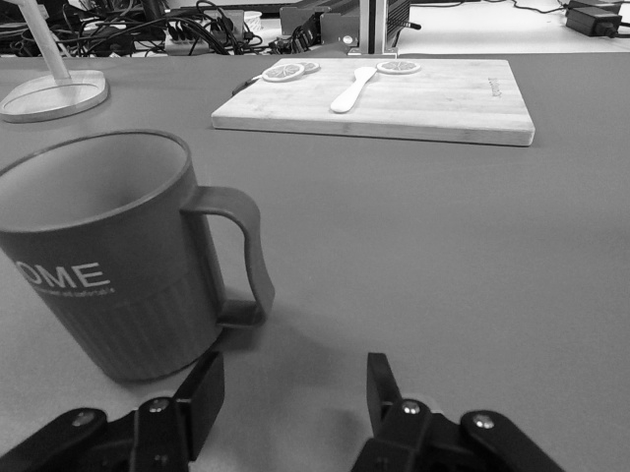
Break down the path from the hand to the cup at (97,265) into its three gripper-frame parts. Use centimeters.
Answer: 6.9 centimeters to the left; 5.5 centimeters up; 2.2 centimeters back
